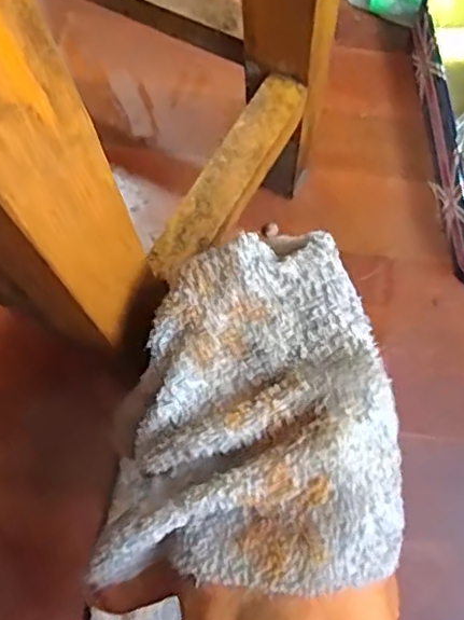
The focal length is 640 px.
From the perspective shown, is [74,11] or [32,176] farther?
[74,11]

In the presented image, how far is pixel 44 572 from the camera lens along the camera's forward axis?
1.502 ft

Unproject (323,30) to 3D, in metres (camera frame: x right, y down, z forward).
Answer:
(0.052, -0.160, 0.353)

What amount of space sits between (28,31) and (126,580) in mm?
255

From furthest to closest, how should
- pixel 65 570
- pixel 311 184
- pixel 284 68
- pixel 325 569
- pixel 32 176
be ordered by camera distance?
pixel 311 184 > pixel 65 570 > pixel 284 68 > pixel 325 569 > pixel 32 176

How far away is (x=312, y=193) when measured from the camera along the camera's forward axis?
1.786 feet

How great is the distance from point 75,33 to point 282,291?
47.5 cm

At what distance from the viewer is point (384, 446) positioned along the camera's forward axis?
227 millimetres

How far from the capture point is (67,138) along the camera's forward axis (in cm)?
17.7

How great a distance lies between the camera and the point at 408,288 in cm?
52.3

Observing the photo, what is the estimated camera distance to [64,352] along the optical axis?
50.5 centimetres

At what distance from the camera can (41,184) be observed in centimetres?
17.8

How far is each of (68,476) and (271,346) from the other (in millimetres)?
286

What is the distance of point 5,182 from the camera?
16.3 cm

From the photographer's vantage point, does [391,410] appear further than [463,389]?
No

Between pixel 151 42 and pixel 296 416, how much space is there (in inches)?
18.81

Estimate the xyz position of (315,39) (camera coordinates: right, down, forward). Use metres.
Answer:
(0.048, -0.156, 0.356)

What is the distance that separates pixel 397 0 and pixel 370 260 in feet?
0.90

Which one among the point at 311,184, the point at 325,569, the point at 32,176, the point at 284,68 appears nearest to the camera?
the point at 32,176

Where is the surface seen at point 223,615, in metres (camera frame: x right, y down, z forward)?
(-0.003, 0.112, 0.251)

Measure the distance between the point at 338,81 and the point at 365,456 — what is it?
435 mm

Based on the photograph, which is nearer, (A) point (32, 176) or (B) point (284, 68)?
(A) point (32, 176)

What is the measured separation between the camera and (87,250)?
0.22 metres
